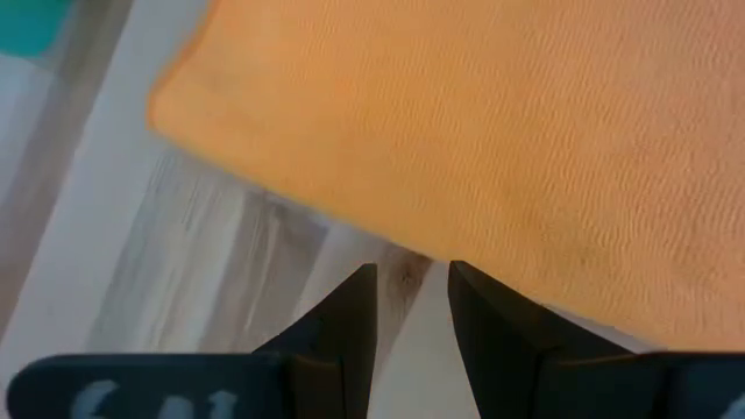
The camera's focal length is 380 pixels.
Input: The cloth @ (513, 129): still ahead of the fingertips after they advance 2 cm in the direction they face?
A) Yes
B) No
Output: A) Yes
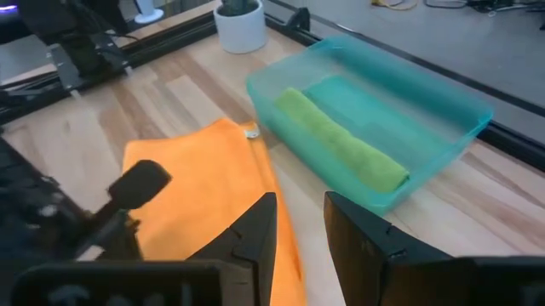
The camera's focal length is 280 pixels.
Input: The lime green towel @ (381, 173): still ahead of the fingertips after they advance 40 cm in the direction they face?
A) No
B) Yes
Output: A) No
